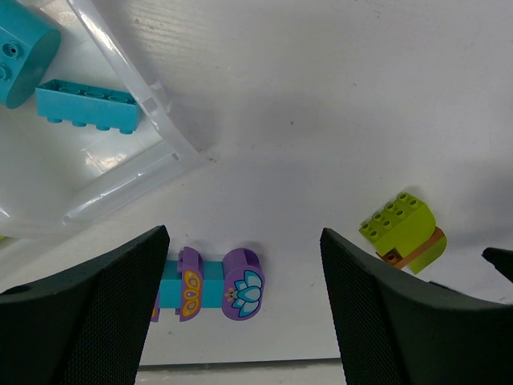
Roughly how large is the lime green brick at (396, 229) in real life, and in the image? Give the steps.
Physical span: about 6.2 cm
Edges: (375, 247), (426, 206)
Span in the image = sqrt((426 - 375)^2 + (247 - 206)^2) = 65 px
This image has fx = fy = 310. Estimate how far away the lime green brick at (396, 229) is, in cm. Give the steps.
Distance from the camera = focal length * physical span / span in the image = 310 * 6.2 / 65 = 29.6 cm
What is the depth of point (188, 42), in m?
0.240
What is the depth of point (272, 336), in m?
0.362
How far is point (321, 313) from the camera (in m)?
0.361
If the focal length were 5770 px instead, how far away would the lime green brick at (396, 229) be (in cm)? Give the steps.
Distance from the camera = focal length * physical span / span in the image = 5770 * 6.2 / 65 = 550.4 cm
